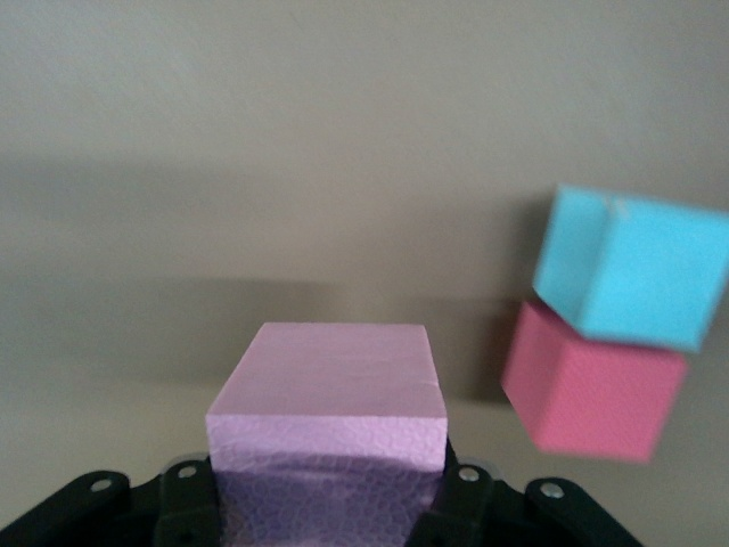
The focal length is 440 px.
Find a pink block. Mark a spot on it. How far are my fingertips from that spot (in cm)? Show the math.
Where the fingertips would meet: pixel (340, 445), depth ≈ 16.4 cm
Pink block: pixel (596, 399), depth ≈ 21.5 cm
Ahead = object depth - fingertip depth = 21.5 - 16.4 = 5.1 cm
Right of the fingertips ≈ 12.2 cm
Down from the fingertips ≈ -0.3 cm
Distance = sqrt(ahead^2 + right^2 + down^2) = sqrt(5.1^2 + 12.2^2 + (-0.3)^2) = 13.2 cm
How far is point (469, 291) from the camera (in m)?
0.259
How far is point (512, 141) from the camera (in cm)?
23.3
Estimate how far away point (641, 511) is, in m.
0.312
